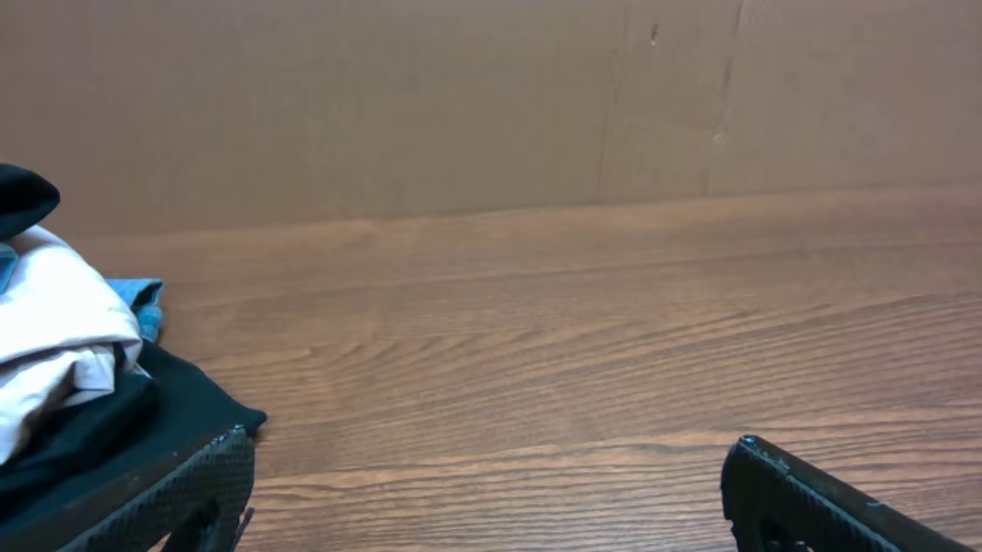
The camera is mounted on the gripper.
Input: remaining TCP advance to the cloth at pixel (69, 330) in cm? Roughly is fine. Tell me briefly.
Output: About 14 cm.
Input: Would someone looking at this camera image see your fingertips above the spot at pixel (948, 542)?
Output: Yes.
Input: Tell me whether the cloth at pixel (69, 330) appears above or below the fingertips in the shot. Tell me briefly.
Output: In the shot, the cloth at pixel (69, 330) is above the fingertips.
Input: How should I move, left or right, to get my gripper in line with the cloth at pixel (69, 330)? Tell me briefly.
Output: Left, no doubt.
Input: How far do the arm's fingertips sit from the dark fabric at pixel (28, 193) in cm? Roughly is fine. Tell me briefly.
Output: Around 35 cm, I'd say.
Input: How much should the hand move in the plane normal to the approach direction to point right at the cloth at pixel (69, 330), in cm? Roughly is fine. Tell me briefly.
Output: Go 22 cm to the left and 6 cm down.
